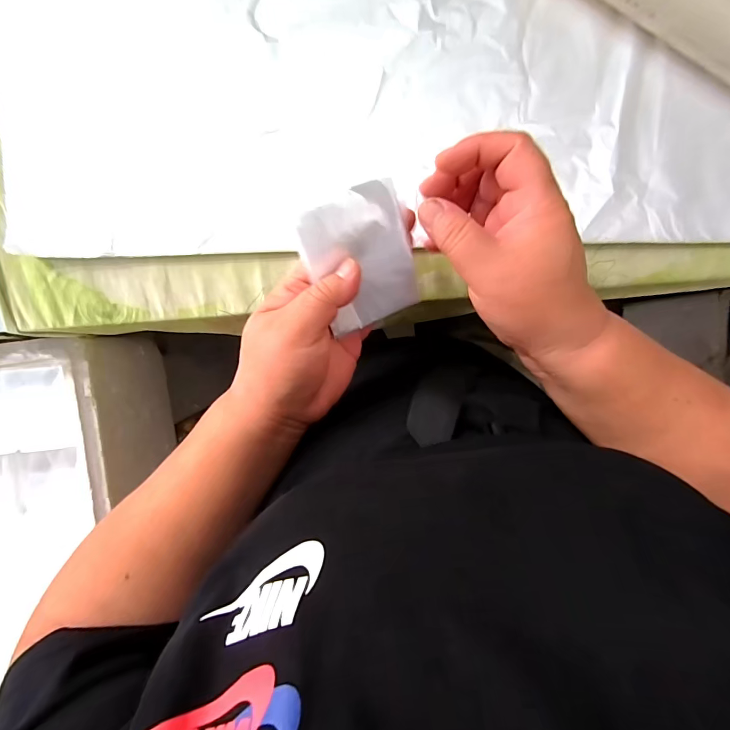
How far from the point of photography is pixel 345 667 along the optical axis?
13.2 cm

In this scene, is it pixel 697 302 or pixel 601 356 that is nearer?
pixel 601 356

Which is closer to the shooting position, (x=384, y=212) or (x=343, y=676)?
(x=343, y=676)

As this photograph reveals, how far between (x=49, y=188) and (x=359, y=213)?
0.840 feet

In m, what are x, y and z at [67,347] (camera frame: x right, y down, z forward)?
(-0.286, -0.017, 0.356)

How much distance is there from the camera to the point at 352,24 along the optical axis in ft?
0.941

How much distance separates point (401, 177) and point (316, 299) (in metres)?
0.160

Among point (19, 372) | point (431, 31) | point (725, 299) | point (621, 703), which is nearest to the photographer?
point (621, 703)

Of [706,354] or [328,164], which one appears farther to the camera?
[706,354]

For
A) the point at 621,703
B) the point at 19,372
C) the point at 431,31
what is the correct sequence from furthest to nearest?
the point at 19,372, the point at 431,31, the point at 621,703

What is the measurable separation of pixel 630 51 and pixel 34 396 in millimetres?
619

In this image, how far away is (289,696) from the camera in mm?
128

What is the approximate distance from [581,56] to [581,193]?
108 mm

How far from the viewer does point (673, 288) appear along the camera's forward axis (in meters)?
0.329

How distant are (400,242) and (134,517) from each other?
24.8cm

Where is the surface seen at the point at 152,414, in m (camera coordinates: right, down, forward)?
(-0.265, 0.061, 0.464)

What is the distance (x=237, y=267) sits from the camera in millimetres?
307

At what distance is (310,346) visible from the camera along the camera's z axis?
8.78 inches

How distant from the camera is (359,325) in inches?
10.45

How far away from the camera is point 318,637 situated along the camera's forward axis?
0.459 feet

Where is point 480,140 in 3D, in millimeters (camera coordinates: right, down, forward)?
(64, -126, 207)

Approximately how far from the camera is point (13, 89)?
27.2 cm

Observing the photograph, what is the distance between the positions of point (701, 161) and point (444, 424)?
316mm
